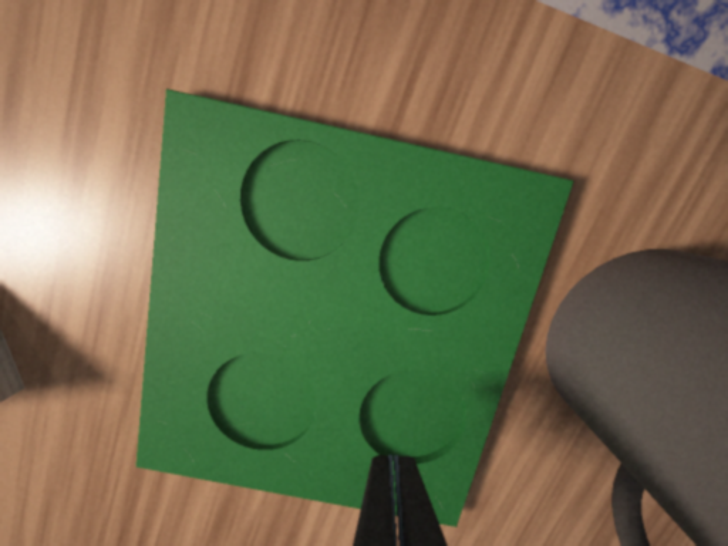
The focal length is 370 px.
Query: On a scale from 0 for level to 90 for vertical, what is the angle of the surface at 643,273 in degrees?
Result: 90°
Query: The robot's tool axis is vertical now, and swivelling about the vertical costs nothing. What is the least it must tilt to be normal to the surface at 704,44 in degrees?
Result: 0°
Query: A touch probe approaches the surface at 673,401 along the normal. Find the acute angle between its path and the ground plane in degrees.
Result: 0°
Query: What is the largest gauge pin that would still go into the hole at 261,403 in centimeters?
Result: 5 cm
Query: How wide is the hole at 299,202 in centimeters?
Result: 5 cm
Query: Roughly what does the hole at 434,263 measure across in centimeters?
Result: 4 cm
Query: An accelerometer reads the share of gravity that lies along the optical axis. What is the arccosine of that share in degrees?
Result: 13°
